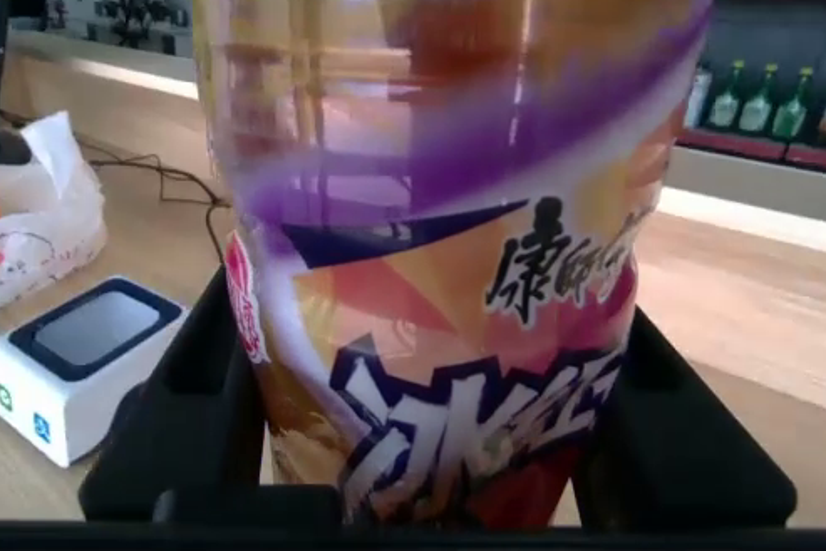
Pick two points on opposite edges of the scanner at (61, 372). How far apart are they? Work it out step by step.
Physical size ≈ 12.1 cm
Endpoints: (17, 429), (133, 281)
Size in the image = √((133 − 17)² + (429 − 281)²) = 188 px
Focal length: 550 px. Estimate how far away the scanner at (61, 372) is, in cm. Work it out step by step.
Distance from the camera = focal length × physical size ÷ size in the image = 550 × 12.1 ÷ 188 = 35.4 cm
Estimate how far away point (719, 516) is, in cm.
6.3
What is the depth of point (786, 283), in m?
0.394
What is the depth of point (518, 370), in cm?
6.9
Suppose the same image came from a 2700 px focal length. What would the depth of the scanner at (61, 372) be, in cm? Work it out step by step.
Distance from the camera = focal length × physical size ÷ size in the image = 2700 × 12.1 ÷ 188 = 173.8 cm
